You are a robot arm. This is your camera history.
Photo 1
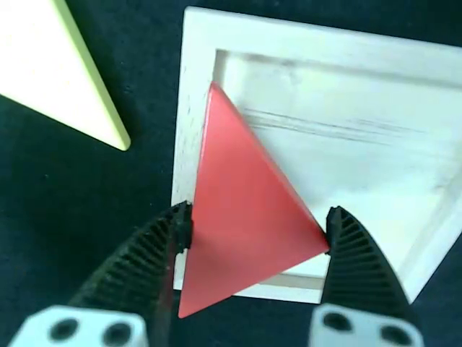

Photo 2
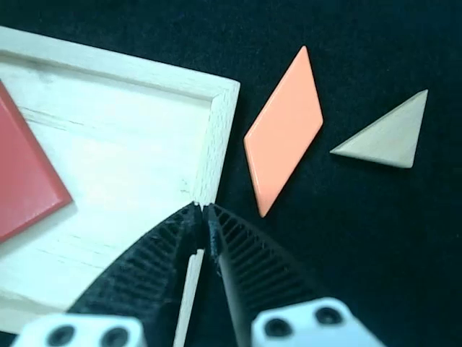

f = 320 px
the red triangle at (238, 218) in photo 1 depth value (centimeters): 11.8
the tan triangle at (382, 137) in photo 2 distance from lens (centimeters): 14.2
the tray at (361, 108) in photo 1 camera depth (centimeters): 11.9
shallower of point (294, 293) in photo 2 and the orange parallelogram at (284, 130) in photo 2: point (294, 293) in photo 2
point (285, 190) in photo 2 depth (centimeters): 14.7
